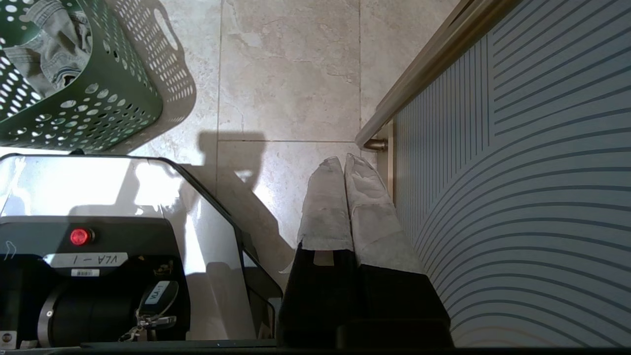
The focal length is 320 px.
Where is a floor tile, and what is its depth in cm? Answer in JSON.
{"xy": [290, 38], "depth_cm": 74.5}
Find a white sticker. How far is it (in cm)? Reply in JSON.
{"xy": [69, 259], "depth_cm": 46.1}
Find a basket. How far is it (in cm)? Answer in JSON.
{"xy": [106, 106], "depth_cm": 52.3}
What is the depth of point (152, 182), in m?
0.470
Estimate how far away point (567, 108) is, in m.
0.216
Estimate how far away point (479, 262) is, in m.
0.322
